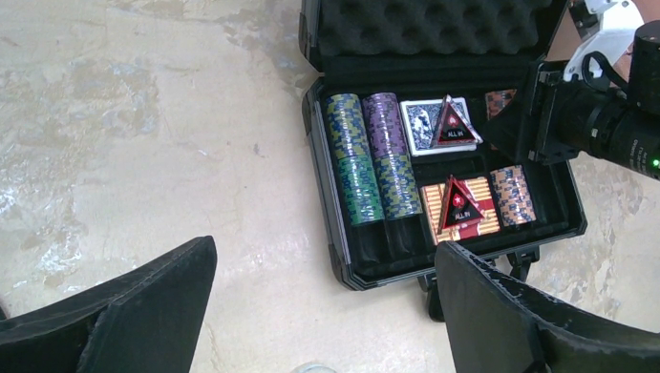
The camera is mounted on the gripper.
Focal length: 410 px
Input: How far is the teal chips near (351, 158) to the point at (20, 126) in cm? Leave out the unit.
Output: 29.9
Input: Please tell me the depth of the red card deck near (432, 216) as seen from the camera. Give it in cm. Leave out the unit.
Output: 44.9
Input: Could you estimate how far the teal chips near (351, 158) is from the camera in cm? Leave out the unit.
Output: 41.6
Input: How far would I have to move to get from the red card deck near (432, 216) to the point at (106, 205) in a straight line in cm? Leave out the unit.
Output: 32.2
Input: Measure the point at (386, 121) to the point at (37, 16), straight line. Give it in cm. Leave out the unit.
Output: 35.1
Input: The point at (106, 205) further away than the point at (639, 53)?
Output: yes
